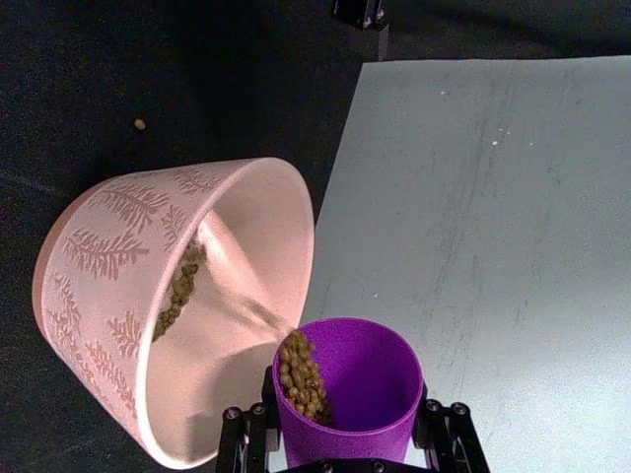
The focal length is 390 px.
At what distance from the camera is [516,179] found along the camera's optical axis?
0.682m

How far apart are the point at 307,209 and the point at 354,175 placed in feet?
1.898

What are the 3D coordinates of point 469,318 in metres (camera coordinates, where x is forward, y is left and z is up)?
(0.659, -0.264, -0.139)

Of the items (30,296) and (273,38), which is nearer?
(30,296)

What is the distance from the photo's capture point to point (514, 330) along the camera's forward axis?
25.06 inches

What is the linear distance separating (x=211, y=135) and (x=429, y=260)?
1.763 feet

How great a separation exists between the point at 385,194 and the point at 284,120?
445mm

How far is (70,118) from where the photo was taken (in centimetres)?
15.8

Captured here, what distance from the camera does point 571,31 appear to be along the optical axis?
61.2 centimetres

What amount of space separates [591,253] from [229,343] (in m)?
0.644

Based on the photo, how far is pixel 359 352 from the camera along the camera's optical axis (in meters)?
0.158

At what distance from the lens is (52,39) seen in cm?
14.5

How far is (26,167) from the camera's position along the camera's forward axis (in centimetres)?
14.6

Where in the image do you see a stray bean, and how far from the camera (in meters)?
(139,124), 0.187 meters

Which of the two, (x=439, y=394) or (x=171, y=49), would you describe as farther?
(x=439, y=394)

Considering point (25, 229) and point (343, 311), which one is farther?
point (343, 311)

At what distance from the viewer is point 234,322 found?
232mm

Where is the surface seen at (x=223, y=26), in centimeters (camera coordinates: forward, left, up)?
(23.0, 5.5, 12.6)
